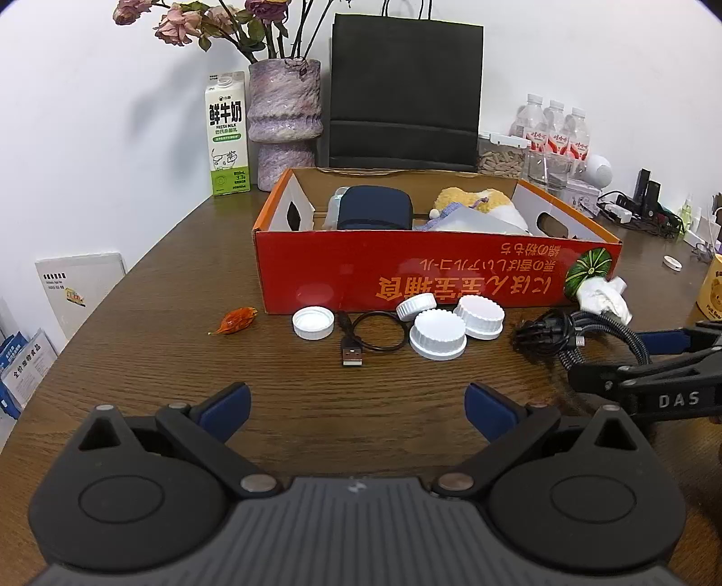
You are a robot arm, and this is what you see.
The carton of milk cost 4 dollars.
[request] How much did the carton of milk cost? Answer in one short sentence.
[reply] The carton of milk cost 4 dollars.
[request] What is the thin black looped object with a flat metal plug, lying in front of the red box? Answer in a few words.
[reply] A USB cable
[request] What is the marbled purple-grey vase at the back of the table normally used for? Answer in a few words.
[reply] Holding flowers
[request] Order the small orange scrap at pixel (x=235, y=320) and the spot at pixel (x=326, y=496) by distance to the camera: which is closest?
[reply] the spot at pixel (x=326, y=496)
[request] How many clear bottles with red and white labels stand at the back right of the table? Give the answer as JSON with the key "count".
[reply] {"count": 3}
